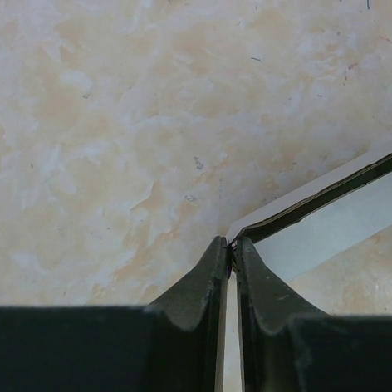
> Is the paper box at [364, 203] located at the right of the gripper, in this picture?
Yes
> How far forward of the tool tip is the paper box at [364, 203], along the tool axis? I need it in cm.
~2.4 cm
